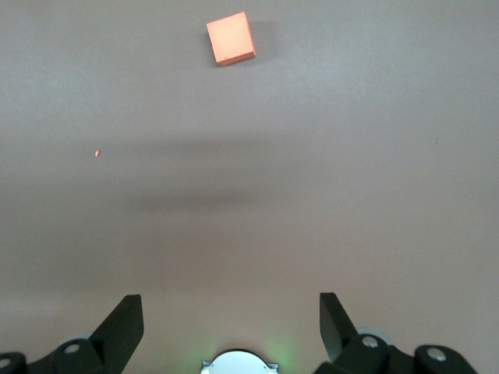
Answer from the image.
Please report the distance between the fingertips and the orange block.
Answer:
My estimate: 444 millimeters.
